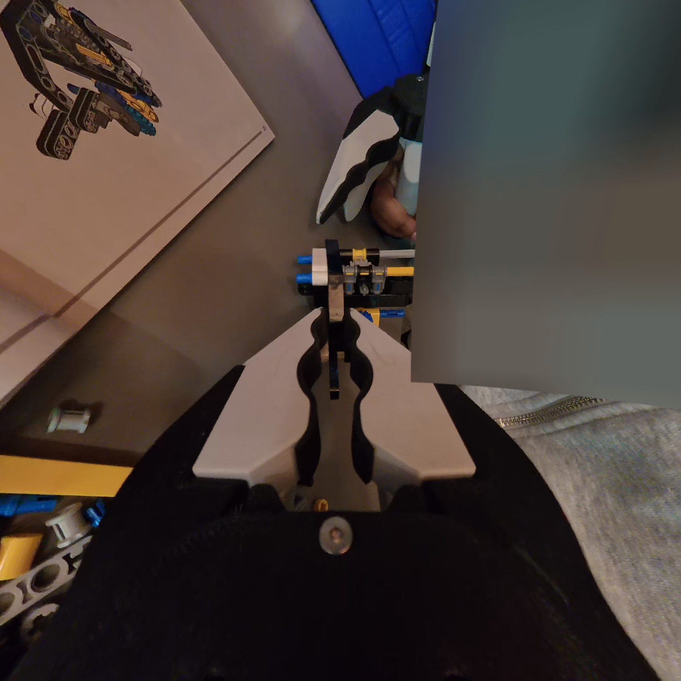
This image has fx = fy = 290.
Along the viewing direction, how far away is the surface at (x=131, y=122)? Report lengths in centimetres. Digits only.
11.8
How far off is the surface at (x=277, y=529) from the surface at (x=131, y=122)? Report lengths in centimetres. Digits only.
15.9
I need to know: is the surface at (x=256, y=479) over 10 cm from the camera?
no
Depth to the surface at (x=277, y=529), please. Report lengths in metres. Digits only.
0.051
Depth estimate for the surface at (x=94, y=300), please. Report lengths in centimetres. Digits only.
9.3
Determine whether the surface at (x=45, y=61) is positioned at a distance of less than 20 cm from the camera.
yes
